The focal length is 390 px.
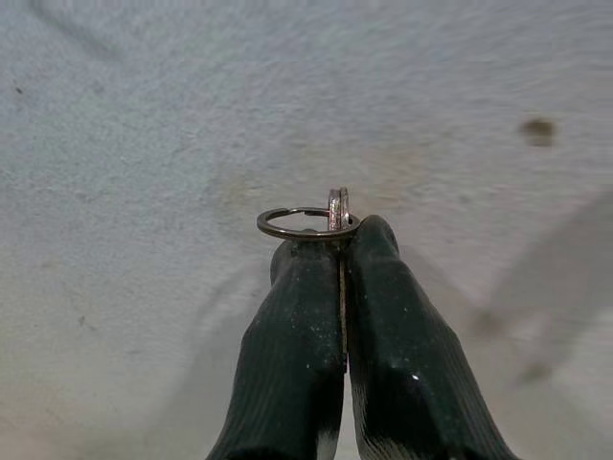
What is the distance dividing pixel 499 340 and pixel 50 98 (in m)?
0.154

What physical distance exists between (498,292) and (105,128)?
12.4 centimetres

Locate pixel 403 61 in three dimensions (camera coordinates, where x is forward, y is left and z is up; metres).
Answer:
(0.085, -0.022, 0.035)

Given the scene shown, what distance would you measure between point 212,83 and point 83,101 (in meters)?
0.041

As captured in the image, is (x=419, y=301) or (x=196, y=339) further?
(x=196, y=339)

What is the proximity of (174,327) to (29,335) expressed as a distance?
0.098 metres

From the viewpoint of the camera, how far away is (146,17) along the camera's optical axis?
3.62 inches

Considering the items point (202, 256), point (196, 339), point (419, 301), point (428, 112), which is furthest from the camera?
point (196, 339)

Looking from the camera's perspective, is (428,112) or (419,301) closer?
(419,301)

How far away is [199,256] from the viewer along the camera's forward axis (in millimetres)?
126

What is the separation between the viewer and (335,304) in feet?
0.221

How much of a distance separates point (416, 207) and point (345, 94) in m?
0.036

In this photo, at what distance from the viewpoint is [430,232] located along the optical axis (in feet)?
0.352

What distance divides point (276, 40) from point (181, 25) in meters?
0.023

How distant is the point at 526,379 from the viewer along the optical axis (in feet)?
0.432

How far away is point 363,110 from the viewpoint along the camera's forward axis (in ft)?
0.306

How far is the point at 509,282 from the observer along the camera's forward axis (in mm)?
107

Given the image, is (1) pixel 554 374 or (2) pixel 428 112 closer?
(2) pixel 428 112

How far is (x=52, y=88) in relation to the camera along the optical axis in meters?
0.109

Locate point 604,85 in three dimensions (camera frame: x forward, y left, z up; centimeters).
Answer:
(7.8, -6.1, 2.8)

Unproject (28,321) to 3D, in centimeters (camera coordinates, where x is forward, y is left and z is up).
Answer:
(19.0, 13.7, -5.0)

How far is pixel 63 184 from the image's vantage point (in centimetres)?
12.6

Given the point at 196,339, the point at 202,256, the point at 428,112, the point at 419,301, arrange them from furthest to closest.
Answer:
the point at 196,339, the point at 202,256, the point at 428,112, the point at 419,301
